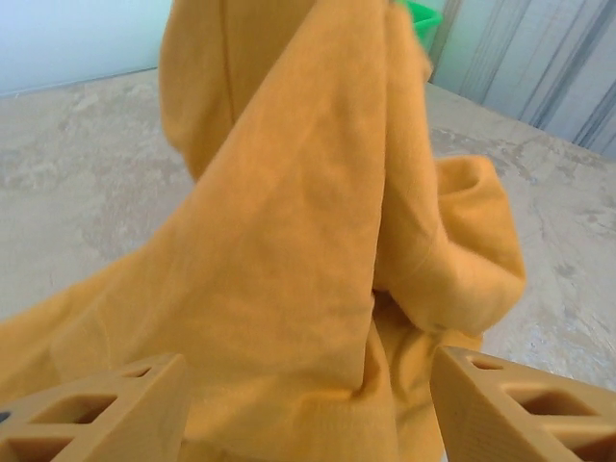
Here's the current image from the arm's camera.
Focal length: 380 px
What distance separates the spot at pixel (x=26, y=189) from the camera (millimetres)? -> about 329 millimetres
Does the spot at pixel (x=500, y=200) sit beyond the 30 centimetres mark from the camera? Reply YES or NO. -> NO
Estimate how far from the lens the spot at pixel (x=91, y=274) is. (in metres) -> about 0.272 metres
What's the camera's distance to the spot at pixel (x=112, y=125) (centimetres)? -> about 42.6 centimetres
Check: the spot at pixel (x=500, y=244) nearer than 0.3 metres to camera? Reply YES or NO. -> YES
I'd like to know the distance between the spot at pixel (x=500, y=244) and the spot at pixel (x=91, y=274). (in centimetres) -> about 26.9 centimetres
